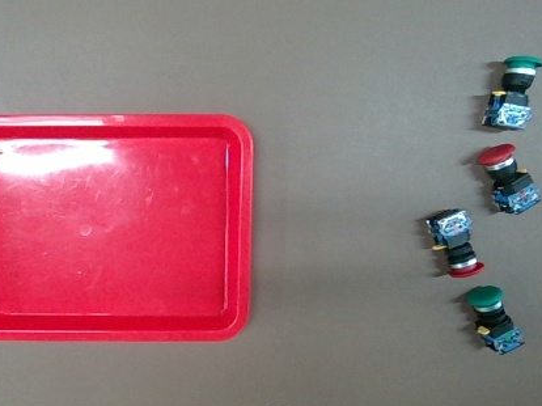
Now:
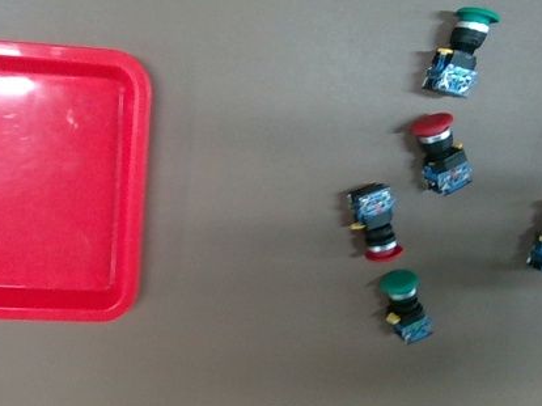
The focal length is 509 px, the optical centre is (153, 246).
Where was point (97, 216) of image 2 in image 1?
[210, 251]
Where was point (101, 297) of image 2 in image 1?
[217, 320]
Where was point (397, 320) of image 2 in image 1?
[487, 332]
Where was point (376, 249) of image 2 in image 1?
[458, 266]
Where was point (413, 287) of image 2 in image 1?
[498, 300]
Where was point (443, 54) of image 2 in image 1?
[497, 95]
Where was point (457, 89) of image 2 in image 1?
[514, 123]
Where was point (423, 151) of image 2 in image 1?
[491, 178]
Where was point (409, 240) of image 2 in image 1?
[488, 256]
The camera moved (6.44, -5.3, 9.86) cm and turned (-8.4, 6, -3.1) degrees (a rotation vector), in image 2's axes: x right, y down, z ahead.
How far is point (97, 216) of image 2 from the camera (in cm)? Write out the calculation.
Same point in image 1: (210, 251)
Lens distortion: small
Without the rotation = (210, 251) rotated by (8.4, -6, 3.1) degrees = (158, 178)
Disparity in x = 158 - 97 = 61 px
Pixels from centre = 158 - 153 = 5 px
Depth = (focal length * move right - pixels from centre * move ahead) / disparity = (509 * 6.44 - 5 * 9.86) / 61 = (3277.96 - 49.3) / 61 = 3228.66 / 61 = 52.9 cm
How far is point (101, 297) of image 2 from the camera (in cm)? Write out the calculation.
Same point in image 1: (217, 320)
Lens distortion: small
Without the rotation = (217, 320) rotated by (8.4, -6, 3.1) degrees = (161, 246)
Disparity in x = 161 - 101 = 60 px
Pixels from centre = 161 - 153 = 8 px
Depth = (focal length * move right - pixels from centre * move ahead) / disparity = (509 * 6.44 - 8 * 9.86) / 60 = (3277.96 - 78.88) / 60 = 3199.08 / 60 = 53.3 cm
